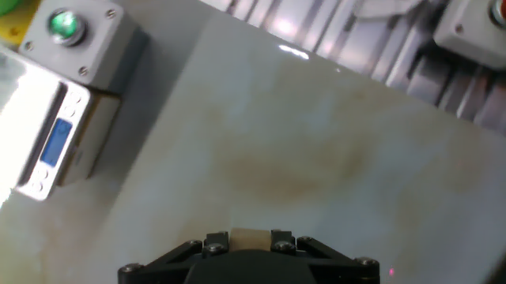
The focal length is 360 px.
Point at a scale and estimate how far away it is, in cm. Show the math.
Position in the image: (57, 115)
Opposite edges: (9, 189), (60, 76)
Apparent size = sqrt((60 - 9)^2 + (189 - 76)^2) = 124 px
True size ≈ 10.6 cm
Distance = focal length * true size / apparent size = 360 * 10.6 / 124 = 30.8 cm
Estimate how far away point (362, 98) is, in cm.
36.5
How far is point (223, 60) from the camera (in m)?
0.367
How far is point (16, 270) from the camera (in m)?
0.370
